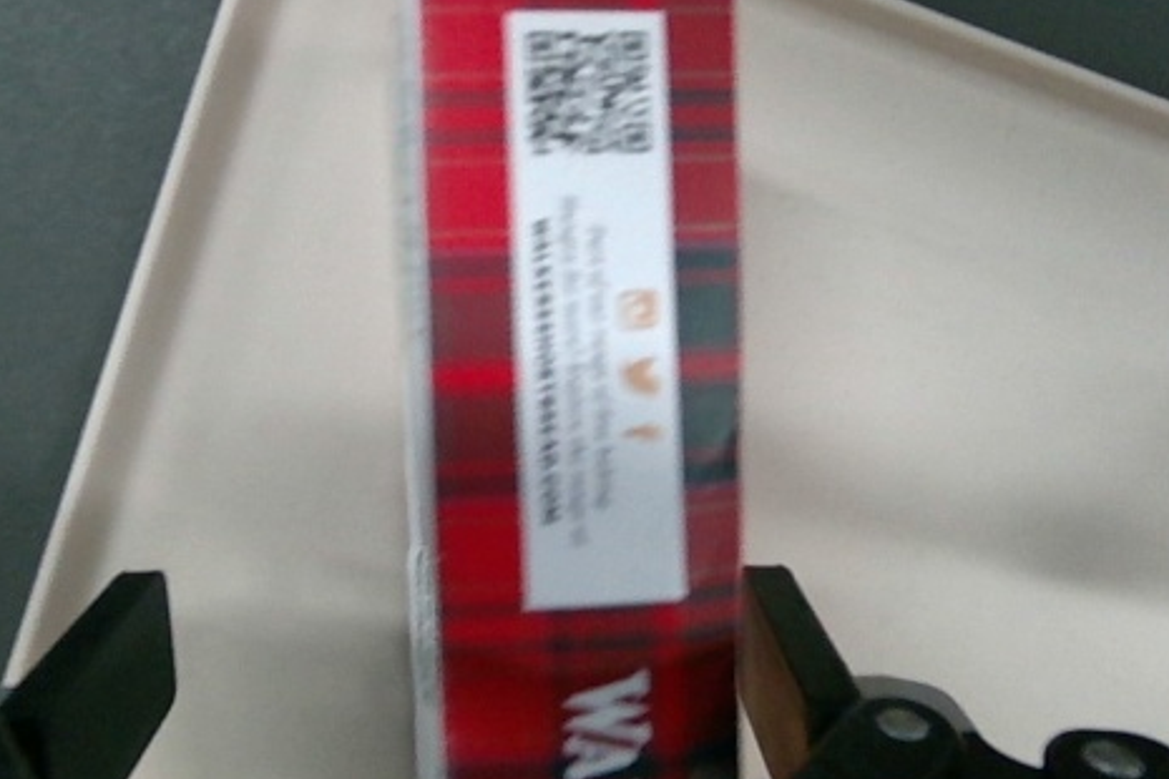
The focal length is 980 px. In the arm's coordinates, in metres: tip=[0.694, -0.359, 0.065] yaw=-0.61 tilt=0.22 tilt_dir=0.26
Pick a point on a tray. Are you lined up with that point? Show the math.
Tray: pixel (1029, 305)
Going straight down, the gripper lands at: (447, 573)
Gap right in the picture ≈ 0.144 m
Gap up in the picture ≈ 0.041 m
Picture right, in the arm's axes = (cos(yaw), sin(yaw)) = (cos(-0.61), sin(-0.61)) = (0.820, -0.573)
Picture up, in the arm's axes = (-sin(yaw), cos(yaw)) = (0.573, 0.820)
Move = gap right × picture right + gap up × picture up = 0.144 × (0.820, -0.573) + 0.041 × (0.573, 0.820) = (0.142, -0.049) m
Target = tip + move = (0.694, -0.359) + (0.142, -0.049) = (0.836, -0.408) m
Distance to move = √(0.142² + (-0.049)²) = 0.150 m
Lined up (within 0.02 m)? 0.150 ≥ 0.02, so no
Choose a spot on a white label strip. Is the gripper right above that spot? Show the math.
White label strip: pixel (589, 71)
Going straight down, the gripper lands at: (447, 573)
Gap right in the picture ≈ 0.017 m
Gap up in the picture ≈ 0.077 m
Picture right, in the arm's axes = (cos(yaw), sin(yaw)) = (cos(-0.61), sin(-0.61)) = (0.820, -0.573)
Picture up, in the arm's axes = (-sin(yaw), cos(yaw)) = (0.573, 0.820)
Move = gap right × picture right + gap up × picture up = 0.017 × (0.820, -0.573) + 0.077 × (0.573, 0.820) = (0.058, 0.053) m
Target = tip + move = (0.694, -0.359) + (0.058, 0.053) = (0.752, -0.306) m
Distance to move = √(0.058² + 0.053²) = 0.079 m
Lined up (within 0.02 m)? 0.079 ≥ 0.02, so no
